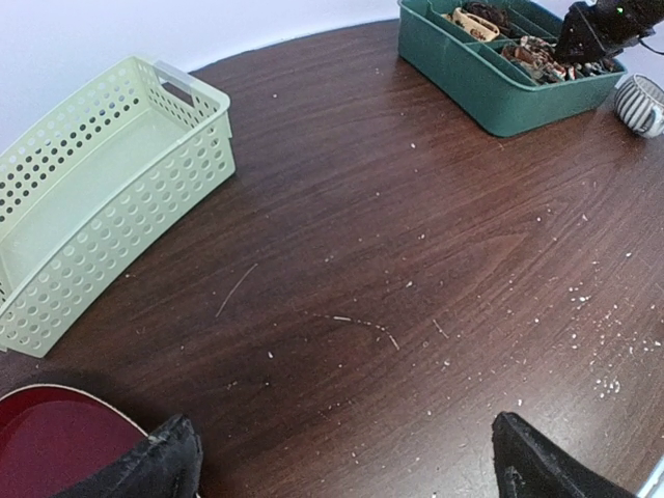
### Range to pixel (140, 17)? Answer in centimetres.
Maybe 33.8 cm.

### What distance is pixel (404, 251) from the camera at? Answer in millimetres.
About 290 mm.

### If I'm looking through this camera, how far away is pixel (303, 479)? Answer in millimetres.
The depth is 205 mm.

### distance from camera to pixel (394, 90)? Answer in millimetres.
It's 398 mm away.

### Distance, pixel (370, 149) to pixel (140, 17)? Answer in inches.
Somewhere around 14.5 in.

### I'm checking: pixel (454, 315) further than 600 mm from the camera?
no

